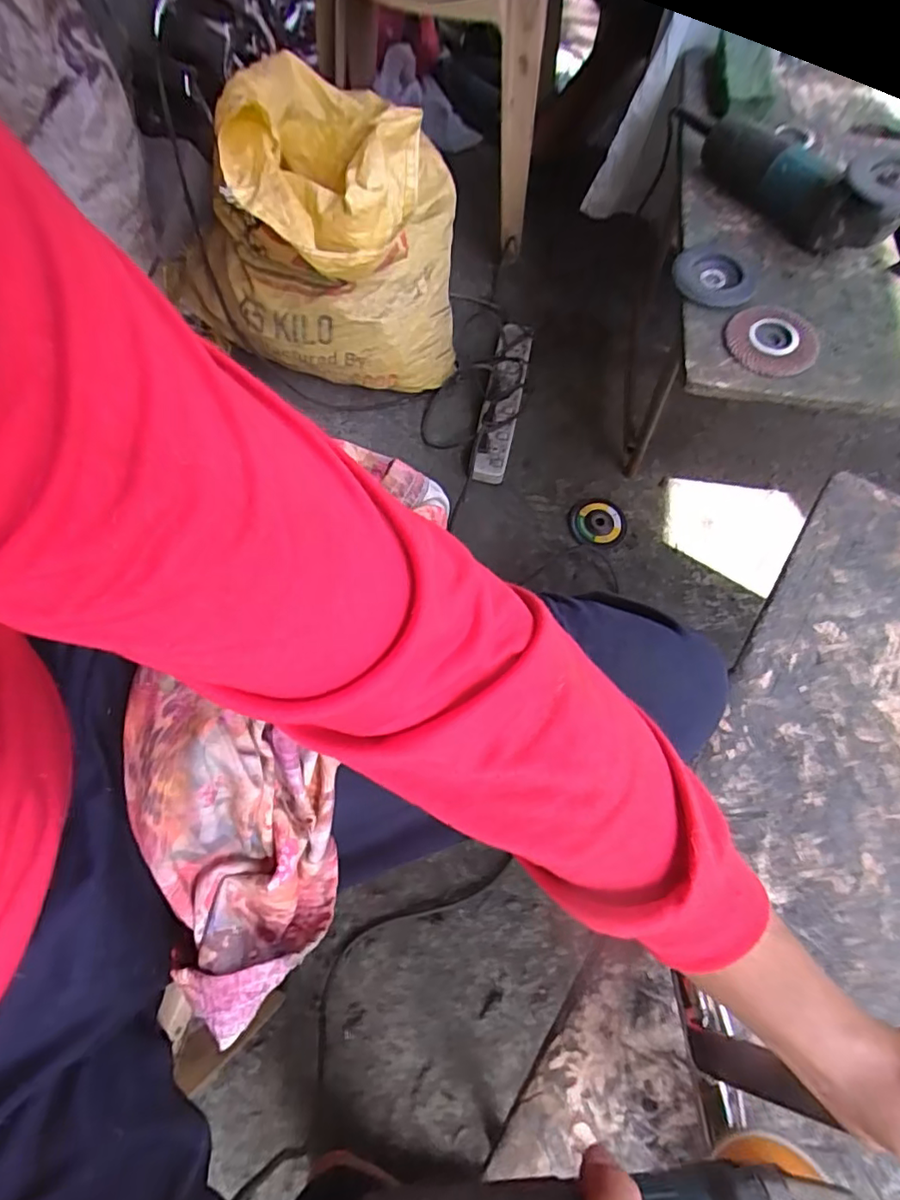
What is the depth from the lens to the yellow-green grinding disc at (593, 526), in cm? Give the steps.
Edges: (567, 523), (626, 524)
Actual span across the line of sight ≈ 10.0 cm
Apparent span = sqrt((626 - 567)^2 + (524 - 523)^2) = 59 px
Focal length ≈ 560 px
Depth = focal length * actual span / apparent span = 560 * 10.0 / 59 = 94.9 cm
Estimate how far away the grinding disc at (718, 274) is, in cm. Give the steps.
Edges: (672, 278), (754, 278)
Actual span across the line of sight ≈ 9.2 cm
Apparent span = 754 - 672 = 82 px
Depth = focal length * actual span / apparent span = 560 * 9.2 / 82 = 62.8 cm
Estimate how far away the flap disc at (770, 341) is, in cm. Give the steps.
Edges: (722, 340), (819, 340)
Actual span across the line of sight ≈ 10.2 cm
Apparent span = 819 - 722 = 97 px
Depth = focal length * actual span / apparent span = 560 * 10.2 / 97 = 58.9 cm
